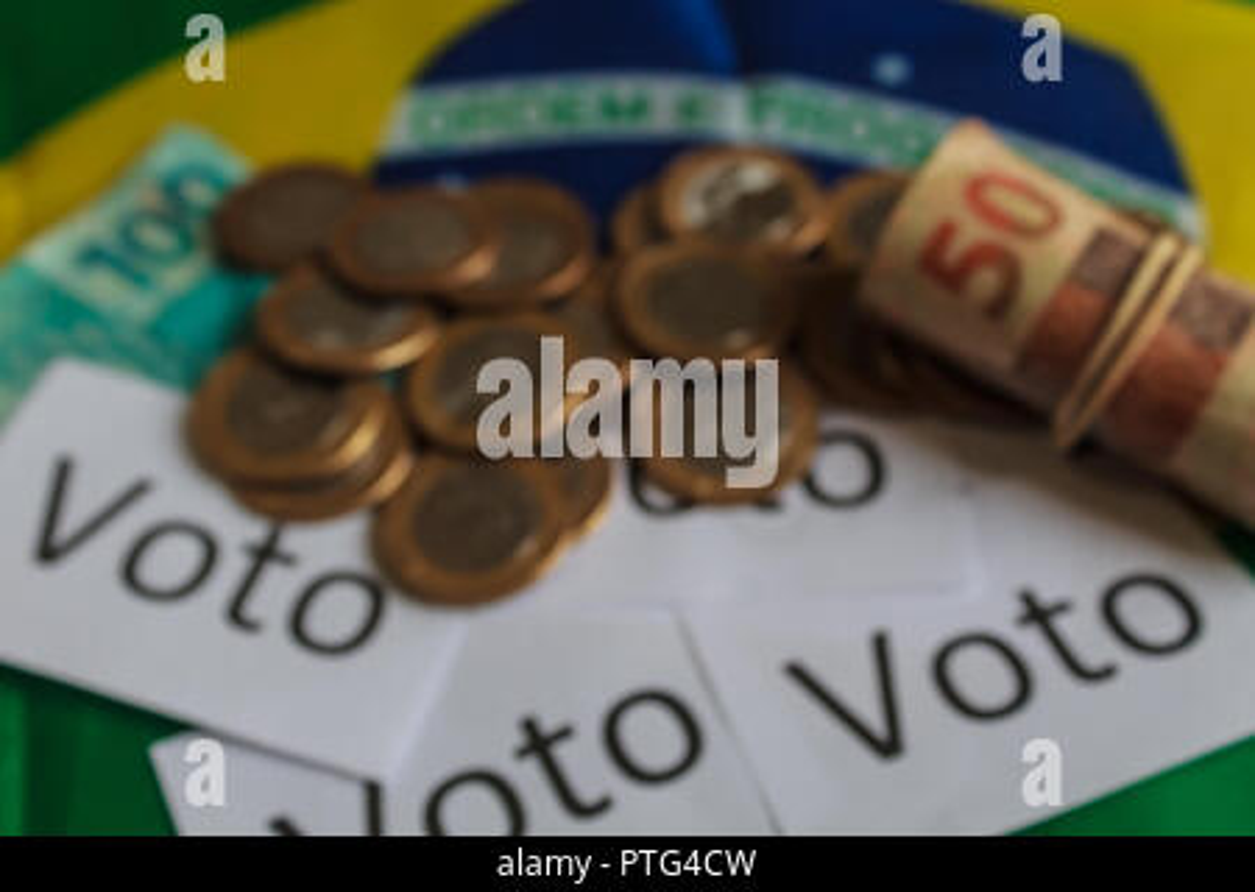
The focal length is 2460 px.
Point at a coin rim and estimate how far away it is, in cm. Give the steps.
Location: (274, 466)
Edge pixels: (185, 422), (377, 436)
Apparent size = √((377 - 185)² + (436 - 422)²) = 193 px
Actual size ≈ 2.7 cm
Distance = focal length × actual size / apparent size = 2460 × 2.7 / 193 = 34.4 cm
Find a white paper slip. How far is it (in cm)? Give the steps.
Location: (517, 748)
Edge pixels: (165, 798), (718, 720)
Apparent size = √((718 - 165)² + (798 - 720)²) = 558 px
Actual size ≈ 7.2 cm
Distance = focal length × actual size / apparent size = 2460 × 7.2 / 558 = 31.7 cm
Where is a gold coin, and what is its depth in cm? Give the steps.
Location: (280, 422)
Edge pixels: (188, 419), (380, 425)
Apparent size = √((380 - 188)² + (425 - 419)²) = 192 px
Actual size ≈ 2.7 cm
Distance = focal length × actual size / apparent size = 2460 × 2.7 / 192 = 34.6 cm
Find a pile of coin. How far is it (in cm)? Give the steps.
Location: (500, 294)
Edge pixels: (193, 400), (852, 294)
Apparent size = √((852 - 193)² + (400 - 294)²) = 667 px
Actual size ≈ 9.4 cm
Distance = focal length × actual size / apparent size = 2460 × 9.4 / 667 = 34.7 cm
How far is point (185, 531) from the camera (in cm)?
33.5
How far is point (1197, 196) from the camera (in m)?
0.360
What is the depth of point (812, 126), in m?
0.375
